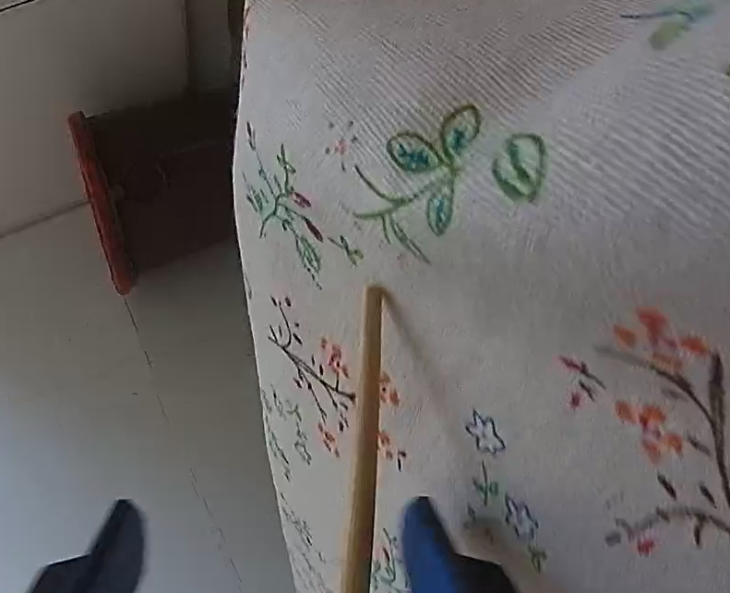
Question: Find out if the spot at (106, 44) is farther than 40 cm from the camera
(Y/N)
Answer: Y.

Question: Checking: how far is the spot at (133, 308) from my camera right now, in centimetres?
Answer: About 78.7 cm.

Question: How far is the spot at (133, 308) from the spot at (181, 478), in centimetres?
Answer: About 27.5 cm.

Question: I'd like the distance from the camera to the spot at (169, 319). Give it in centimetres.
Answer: About 78.5 cm.

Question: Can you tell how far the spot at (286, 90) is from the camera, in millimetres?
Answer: About 97 mm.

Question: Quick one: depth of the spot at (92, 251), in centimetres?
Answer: About 83.9 cm.

